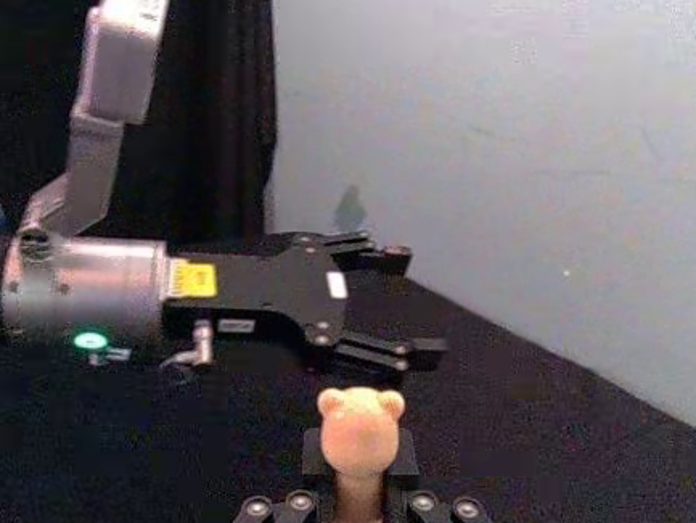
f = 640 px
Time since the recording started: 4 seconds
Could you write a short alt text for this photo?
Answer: A robot arm with a black gripper reaches across a dark surface, with a small bear-shaped object in the foreground.
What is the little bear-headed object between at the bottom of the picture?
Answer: The jaws of the near gripper
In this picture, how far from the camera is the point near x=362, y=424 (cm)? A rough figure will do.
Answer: 14 cm
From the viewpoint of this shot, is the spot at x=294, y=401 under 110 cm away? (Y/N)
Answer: Y
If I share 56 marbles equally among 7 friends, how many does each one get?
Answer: 8 marbles
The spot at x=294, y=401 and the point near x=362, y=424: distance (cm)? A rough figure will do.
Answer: 36 cm
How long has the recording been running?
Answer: 4 seconds
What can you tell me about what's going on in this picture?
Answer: A silver and black robot arm extends in from the left over a dark surface beside a pale wall, while a peach-coloured object with a bear-like head sits at another gripper in front.
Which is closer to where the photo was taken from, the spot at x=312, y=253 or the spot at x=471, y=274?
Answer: The spot at x=312, y=253
